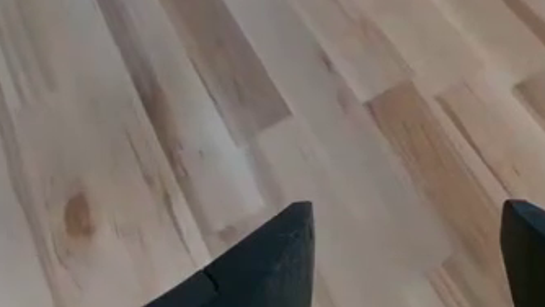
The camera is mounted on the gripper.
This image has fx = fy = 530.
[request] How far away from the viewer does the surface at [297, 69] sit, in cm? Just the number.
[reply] 38.0
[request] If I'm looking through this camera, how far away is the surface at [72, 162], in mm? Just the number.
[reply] 386
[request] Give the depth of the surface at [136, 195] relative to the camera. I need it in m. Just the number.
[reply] 0.365
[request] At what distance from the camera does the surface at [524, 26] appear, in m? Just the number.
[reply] 0.354
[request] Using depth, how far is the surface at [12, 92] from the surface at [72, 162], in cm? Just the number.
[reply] 8.5
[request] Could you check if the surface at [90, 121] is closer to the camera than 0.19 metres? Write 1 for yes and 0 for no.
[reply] 0
